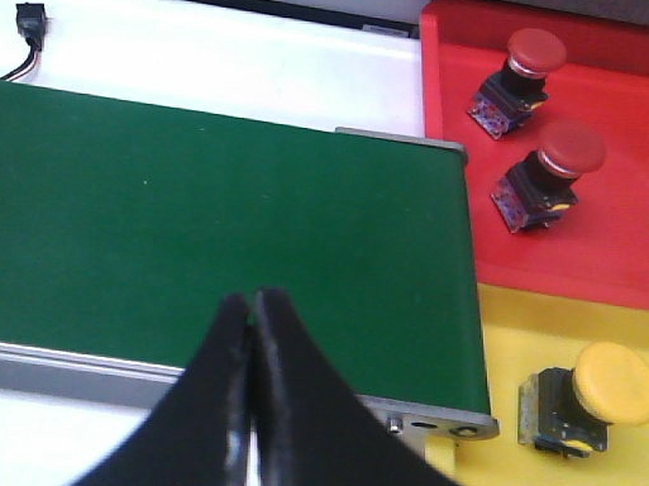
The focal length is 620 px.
Sweeping your eyes across from the left edge, would the red tray at column 599, row 255 be seen before or after the midpoint?
After.

If a second camera were placed far out along the first camera's view direction, facing back at it, which object would it see as closer, the red button at column 534, row 48 or the yellow button at column 615, row 384?
The red button.

If fog creeps into the image from the bottom edge, which of the yellow button at column 615, row 384 or the red button at column 534, row 48 is swallowed first?
The yellow button.

From the wrist camera's view, if the gripper slides left, is it moving toward or away from the red button at column 534, row 48?
Away from.

